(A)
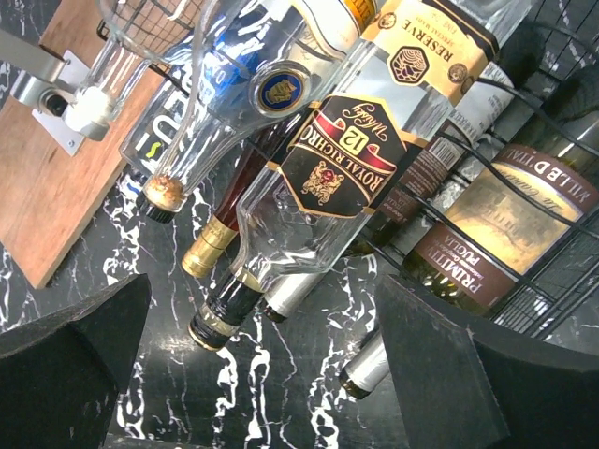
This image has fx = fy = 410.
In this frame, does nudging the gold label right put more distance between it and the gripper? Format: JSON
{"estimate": true}
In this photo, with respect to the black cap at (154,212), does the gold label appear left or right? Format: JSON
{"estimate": "right"}
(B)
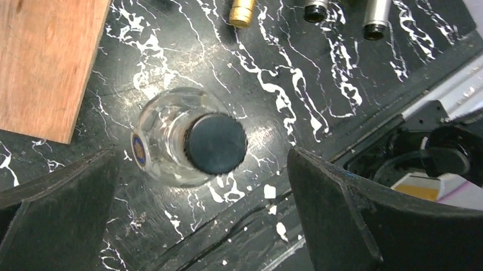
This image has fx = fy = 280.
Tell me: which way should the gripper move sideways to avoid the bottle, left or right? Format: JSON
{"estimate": "left"}
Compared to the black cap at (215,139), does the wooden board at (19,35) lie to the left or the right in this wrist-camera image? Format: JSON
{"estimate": "left"}
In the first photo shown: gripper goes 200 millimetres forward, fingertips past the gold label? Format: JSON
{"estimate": true}
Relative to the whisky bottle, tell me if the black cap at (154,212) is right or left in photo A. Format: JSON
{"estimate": "left"}
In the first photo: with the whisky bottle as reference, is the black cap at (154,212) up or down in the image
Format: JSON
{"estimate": "down"}
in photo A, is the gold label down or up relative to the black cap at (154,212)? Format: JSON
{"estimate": "up"}
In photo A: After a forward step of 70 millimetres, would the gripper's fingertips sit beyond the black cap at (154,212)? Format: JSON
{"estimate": false}
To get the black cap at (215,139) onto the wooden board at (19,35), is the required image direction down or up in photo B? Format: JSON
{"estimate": "up"}
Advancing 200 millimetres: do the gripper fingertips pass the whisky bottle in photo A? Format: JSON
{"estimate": true}
